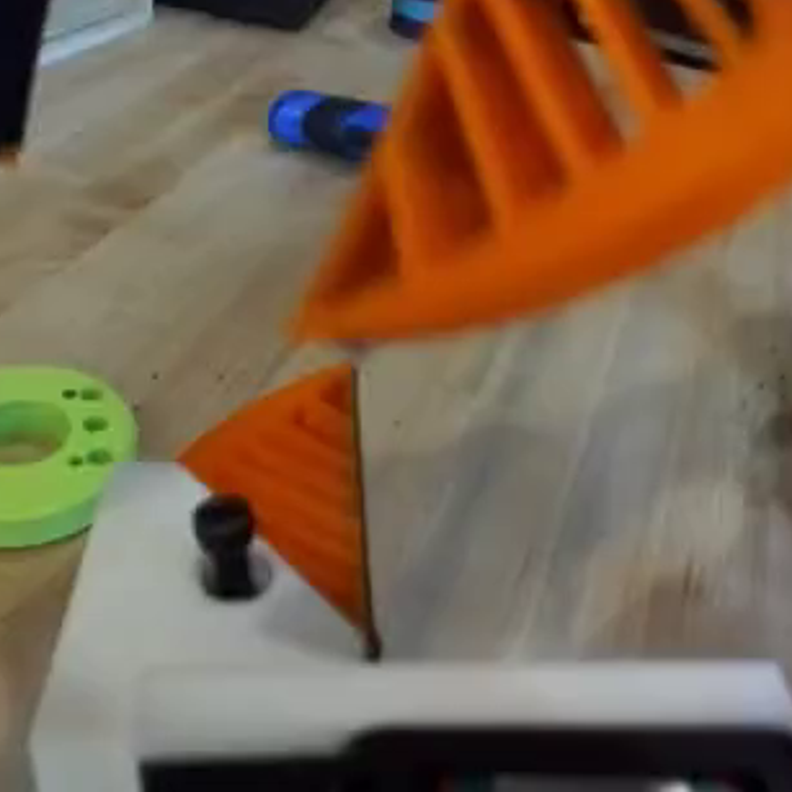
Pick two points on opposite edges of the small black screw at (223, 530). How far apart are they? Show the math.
Physical span ≈ 1.5 cm
Edges: (220, 493), (229, 598)
Span in pixels = √((229 − 220)² + (598 − 493)²) = 105 px
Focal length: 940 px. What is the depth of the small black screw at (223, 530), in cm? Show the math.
Depth = focal length × physical span ÷ span in pixels = 940 × 1.5 ÷ 105 = 13.4 cm
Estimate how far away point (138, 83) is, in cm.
71.5
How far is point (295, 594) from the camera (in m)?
0.132
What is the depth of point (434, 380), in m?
0.466
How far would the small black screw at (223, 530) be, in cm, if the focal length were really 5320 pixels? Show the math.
Depth = focal length × physical span ÷ span in pixels = 5320 × 1.5 ÷ 105 = 76.0 cm
